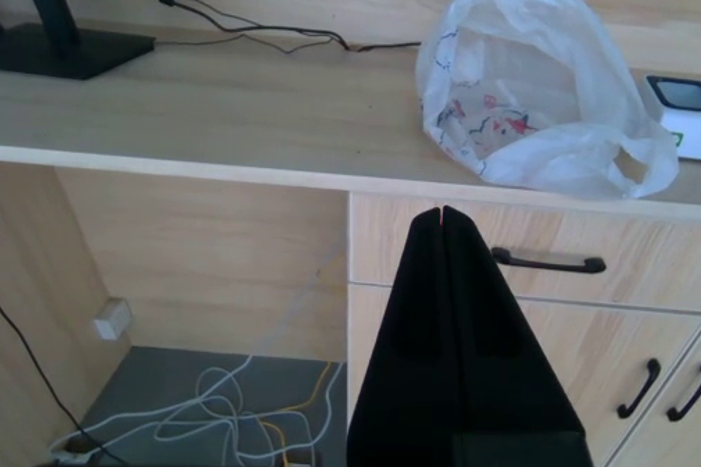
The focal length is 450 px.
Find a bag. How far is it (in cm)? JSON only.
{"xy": [535, 113], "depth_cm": 61.0}
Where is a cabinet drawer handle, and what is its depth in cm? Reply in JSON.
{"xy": [626, 410], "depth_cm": 67.1}
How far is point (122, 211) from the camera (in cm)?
110.9
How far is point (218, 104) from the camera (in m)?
0.556
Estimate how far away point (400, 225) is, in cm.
51.3
